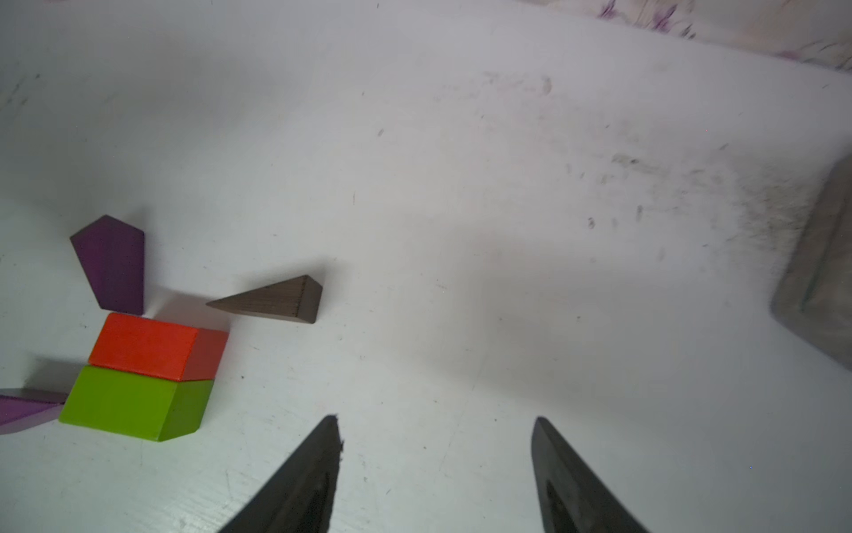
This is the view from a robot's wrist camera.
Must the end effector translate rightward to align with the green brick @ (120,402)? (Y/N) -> N
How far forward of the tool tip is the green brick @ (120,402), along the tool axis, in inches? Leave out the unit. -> 2.2
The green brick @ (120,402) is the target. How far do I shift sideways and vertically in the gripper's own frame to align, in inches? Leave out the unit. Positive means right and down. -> [-7.1, 2.2]
